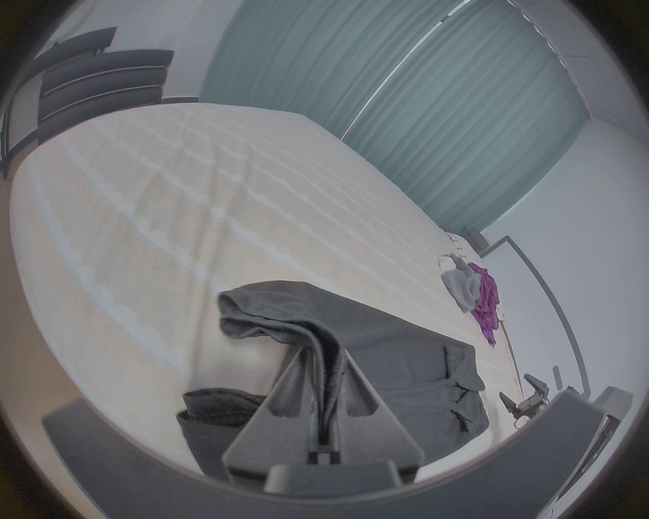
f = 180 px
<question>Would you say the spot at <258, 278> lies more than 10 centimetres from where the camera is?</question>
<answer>yes</answer>
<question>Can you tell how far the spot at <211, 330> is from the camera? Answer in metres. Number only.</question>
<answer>0.125</answer>
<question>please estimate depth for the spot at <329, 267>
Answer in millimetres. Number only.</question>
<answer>252</answer>
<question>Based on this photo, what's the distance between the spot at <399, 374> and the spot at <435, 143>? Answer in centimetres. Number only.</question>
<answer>168.2</answer>
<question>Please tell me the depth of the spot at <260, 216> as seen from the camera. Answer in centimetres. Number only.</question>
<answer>23.3</answer>
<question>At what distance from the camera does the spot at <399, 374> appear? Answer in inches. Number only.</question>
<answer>7.6</answer>
